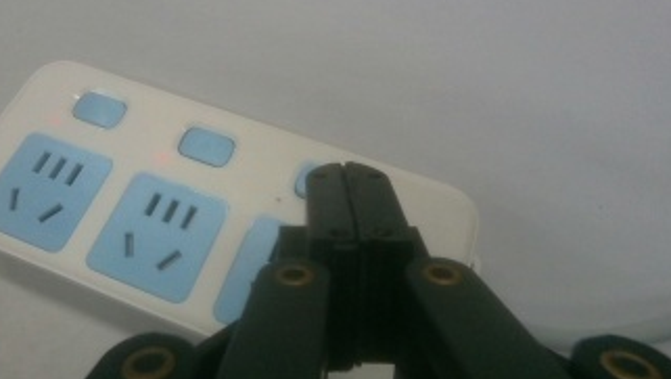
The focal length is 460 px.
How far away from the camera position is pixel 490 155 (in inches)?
7.44

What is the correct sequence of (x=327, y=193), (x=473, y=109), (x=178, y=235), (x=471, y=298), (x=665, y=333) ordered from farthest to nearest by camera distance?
(x=473, y=109) → (x=665, y=333) → (x=178, y=235) → (x=327, y=193) → (x=471, y=298)

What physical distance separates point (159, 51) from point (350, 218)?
153 mm

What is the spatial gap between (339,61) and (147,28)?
9.1 centimetres

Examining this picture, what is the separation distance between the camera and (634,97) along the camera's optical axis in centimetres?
20.5

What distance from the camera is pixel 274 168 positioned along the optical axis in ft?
0.486

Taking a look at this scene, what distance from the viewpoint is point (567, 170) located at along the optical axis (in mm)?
189

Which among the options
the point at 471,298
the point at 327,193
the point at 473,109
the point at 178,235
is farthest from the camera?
the point at 473,109

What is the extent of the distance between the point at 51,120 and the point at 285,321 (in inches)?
5.23

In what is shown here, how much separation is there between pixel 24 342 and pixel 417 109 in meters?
0.171

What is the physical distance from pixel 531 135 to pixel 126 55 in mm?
180

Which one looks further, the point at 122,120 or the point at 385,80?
the point at 385,80

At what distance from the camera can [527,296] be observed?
168mm

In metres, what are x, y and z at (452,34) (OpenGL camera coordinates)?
(0.054, 0.072, -0.212)

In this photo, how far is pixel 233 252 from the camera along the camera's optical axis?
13.6 centimetres

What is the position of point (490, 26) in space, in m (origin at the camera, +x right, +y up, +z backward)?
(0.072, 0.077, -0.216)

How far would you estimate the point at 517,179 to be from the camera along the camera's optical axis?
0.186 metres

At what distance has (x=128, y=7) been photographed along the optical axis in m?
0.207

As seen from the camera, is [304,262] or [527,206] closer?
[304,262]

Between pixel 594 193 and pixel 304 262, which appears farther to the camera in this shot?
pixel 594 193

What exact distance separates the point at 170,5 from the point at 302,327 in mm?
196

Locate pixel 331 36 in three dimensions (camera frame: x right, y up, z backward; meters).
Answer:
(-0.002, 0.071, -0.207)

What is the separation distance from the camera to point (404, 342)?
0.252ft
